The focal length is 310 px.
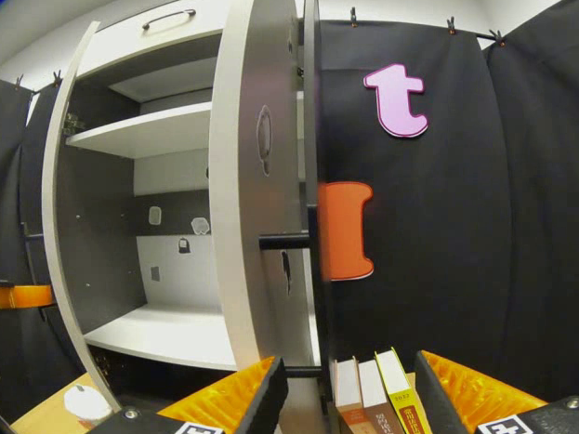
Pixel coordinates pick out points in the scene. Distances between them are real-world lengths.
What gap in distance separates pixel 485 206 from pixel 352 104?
28.4 cm

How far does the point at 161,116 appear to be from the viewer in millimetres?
195

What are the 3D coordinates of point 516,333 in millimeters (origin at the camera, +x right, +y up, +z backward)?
(366, -224, -351)

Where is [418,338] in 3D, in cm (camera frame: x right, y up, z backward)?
(20.0, -22.5, -40.7)

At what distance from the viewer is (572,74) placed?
0.718ft

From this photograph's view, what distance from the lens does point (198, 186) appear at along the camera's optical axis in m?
0.318

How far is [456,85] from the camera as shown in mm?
413

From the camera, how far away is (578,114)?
228 millimetres

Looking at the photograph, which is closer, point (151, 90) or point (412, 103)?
point (151, 90)

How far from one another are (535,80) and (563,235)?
11.25 inches

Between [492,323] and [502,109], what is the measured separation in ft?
1.419

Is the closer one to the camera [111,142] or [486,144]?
[111,142]

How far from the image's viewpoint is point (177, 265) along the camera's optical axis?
1.084ft

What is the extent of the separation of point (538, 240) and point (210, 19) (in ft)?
1.692

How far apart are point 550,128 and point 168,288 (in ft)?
1.892

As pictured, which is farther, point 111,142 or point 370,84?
point 370,84

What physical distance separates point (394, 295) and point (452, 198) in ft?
0.638

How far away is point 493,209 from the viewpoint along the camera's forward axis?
0.396 meters

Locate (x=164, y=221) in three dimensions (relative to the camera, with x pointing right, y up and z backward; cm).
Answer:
(-14.8, -0.5, -32.7)

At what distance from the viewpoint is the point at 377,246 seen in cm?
42.3

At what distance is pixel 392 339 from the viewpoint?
415mm
